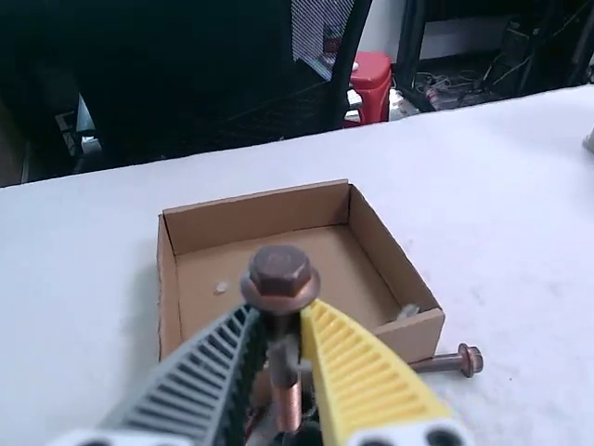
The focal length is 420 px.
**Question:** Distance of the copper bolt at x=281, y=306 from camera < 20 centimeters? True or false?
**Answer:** True.

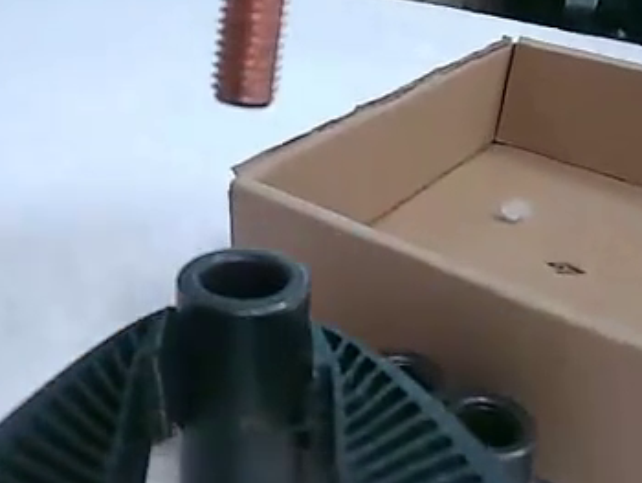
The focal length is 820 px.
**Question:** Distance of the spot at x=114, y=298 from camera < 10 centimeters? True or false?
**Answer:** False.

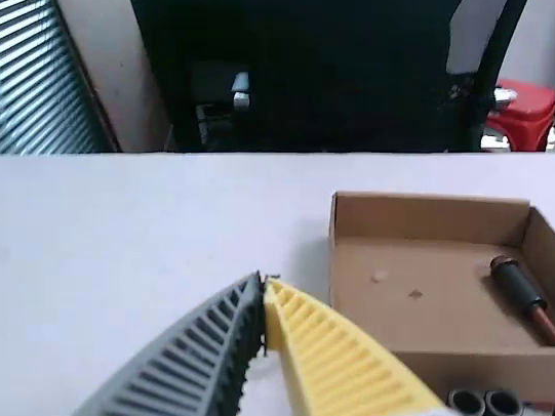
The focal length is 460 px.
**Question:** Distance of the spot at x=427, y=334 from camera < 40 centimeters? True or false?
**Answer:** True.

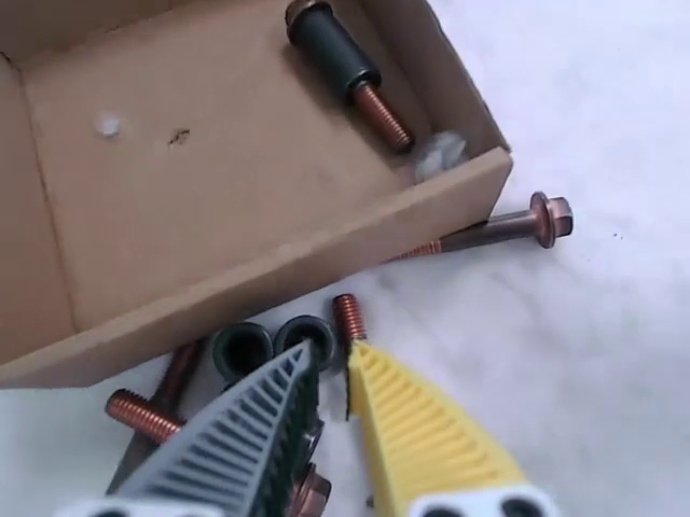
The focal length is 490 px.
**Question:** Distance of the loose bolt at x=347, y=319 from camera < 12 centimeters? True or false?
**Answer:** False.

